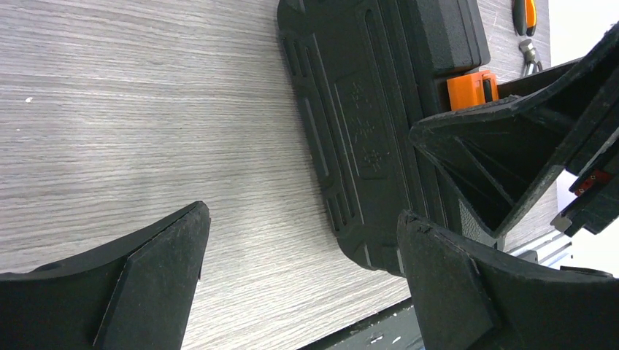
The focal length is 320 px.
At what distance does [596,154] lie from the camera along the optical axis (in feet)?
0.34

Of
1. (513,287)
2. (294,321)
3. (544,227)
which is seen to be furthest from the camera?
(544,227)

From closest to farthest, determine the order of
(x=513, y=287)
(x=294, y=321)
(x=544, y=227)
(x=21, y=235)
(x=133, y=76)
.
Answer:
(x=513, y=287), (x=21, y=235), (x=133, y=76), (x=294, y=321), (x=544, y=227)

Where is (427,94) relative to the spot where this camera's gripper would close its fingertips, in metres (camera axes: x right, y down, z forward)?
(0.073, -0.067, 0.038)

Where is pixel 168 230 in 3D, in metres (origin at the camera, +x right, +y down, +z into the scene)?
(-0.048, 0.019, 0.107)

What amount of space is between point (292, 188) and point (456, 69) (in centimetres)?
16.2

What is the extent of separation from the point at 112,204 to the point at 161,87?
8.7 cm

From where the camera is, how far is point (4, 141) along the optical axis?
0.18m

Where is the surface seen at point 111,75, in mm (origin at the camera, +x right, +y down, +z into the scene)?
(-131, -66, 207)

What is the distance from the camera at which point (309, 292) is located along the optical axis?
0.29m

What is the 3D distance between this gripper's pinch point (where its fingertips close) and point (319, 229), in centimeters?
15.7

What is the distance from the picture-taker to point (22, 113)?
0.18 meters

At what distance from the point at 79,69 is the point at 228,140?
105 millimetres

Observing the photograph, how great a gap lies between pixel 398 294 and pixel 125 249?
13.40 inches

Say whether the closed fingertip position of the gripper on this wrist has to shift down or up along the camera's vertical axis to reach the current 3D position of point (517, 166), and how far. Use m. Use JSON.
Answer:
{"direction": "up", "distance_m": 0.022}

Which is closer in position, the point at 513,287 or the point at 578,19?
the point at 513,287

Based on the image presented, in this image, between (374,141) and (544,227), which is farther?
(544,227)

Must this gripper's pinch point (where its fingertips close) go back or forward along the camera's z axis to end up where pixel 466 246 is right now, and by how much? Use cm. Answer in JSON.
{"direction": "back", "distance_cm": 5.5}

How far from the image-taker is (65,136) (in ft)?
0.63

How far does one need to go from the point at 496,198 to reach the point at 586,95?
66 millimetres

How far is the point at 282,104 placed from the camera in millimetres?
281

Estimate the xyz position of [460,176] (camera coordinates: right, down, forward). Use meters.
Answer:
(0.083, 0.001, 0.173)

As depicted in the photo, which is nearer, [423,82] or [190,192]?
[423,82]

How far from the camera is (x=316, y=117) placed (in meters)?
0.27

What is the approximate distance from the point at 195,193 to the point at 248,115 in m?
0.08

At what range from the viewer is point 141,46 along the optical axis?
21.8 centimetres

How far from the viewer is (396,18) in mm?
189
